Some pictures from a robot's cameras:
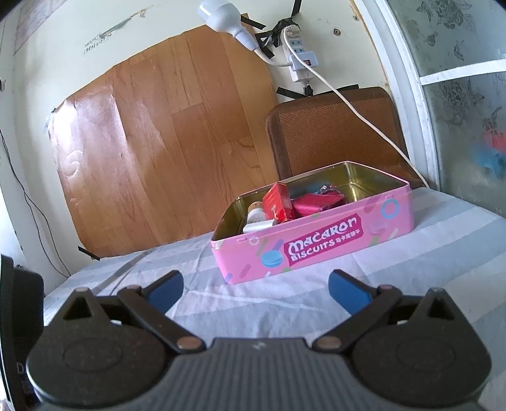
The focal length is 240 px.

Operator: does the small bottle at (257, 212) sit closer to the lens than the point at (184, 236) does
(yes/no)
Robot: Yes
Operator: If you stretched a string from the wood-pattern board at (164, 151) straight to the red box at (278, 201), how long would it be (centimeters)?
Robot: Approximately 35.1 centimeters.
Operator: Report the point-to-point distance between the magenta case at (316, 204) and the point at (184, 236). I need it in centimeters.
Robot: The distance is about 42.7 centimeters.
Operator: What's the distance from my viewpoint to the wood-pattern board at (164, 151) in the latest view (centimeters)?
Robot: 58.5 centimeters, roughly.
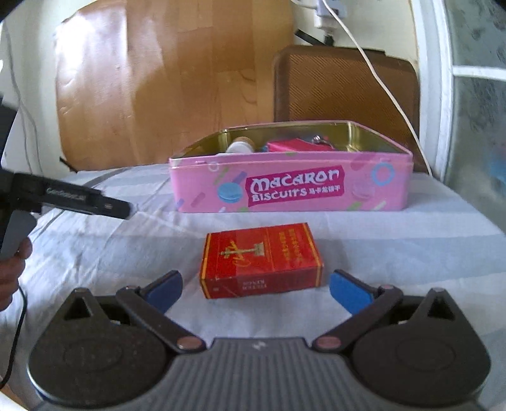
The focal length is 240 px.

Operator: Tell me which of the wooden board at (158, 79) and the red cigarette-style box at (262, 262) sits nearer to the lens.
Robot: I'd say the red cigarette-style box.
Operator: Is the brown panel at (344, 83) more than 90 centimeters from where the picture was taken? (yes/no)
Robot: No
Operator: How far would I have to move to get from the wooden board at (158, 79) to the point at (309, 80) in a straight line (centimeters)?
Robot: Roughly 36.4 centimeters.
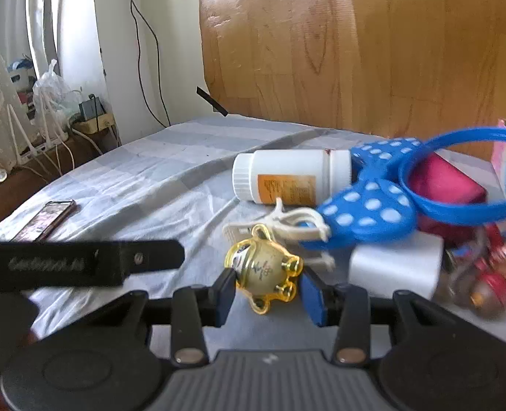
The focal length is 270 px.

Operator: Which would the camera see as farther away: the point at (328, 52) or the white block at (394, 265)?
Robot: Farther: the point at (328, 52)
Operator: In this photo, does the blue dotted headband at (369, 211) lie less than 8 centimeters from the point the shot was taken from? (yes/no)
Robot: No
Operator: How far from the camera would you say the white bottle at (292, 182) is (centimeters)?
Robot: Somewhere near 22.5 centimeters.
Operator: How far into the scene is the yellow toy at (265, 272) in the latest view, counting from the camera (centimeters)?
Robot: Estimated at 13.1 centimeters.
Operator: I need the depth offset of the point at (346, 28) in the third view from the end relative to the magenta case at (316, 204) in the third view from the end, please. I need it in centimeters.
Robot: About 11.4 centimeters.
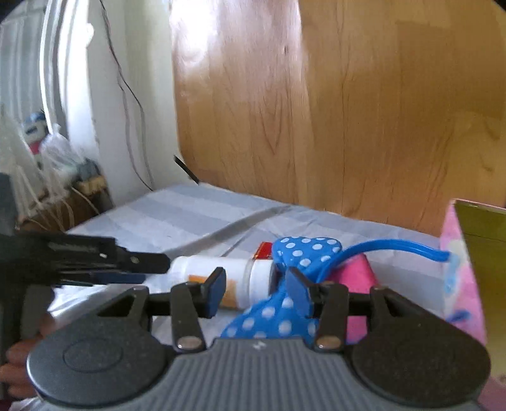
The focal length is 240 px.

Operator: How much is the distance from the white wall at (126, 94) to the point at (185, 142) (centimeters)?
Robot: ~30.9 centimeters
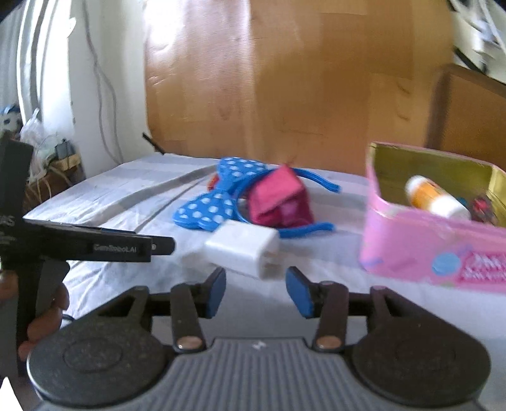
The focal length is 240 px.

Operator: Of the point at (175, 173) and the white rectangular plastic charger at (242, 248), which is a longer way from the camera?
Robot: The point at (175, 173).
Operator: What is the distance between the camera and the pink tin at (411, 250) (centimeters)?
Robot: That's 16.9 centimeters.
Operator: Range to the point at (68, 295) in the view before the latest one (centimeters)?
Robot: The camera is 25.2 centimeters from the point at (68, 295) in the view before the latest one.
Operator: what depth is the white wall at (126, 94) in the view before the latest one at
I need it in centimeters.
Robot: 59.3 centimeters or so.
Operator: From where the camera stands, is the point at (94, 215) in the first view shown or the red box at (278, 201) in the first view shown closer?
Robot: Closer: the red box at (278, 201) in the first view shown
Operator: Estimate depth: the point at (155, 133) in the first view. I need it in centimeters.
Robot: Approximately 57.2 centimeters.
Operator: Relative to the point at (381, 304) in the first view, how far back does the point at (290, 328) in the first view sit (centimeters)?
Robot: by 14.6 centimeters
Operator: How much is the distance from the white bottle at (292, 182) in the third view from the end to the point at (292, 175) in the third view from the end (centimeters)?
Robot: Somewhere around 0.6 centimeters.
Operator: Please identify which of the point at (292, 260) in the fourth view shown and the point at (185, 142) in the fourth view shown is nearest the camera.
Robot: I'd say the point at (292, 260) in the fourth view shown.
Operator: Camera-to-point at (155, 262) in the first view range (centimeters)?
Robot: About 53.8 centimeters from the camera.
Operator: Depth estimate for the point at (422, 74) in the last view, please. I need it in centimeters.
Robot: About 30.1 centimeters.
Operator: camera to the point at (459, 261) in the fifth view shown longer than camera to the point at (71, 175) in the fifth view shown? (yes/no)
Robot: No
